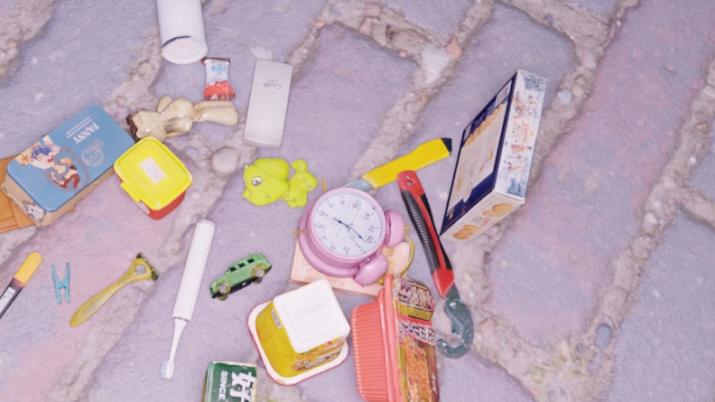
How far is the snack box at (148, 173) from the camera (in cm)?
111.1
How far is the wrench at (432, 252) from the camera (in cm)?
114.5
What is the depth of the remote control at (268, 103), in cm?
119.7
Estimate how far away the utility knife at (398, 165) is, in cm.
118.4
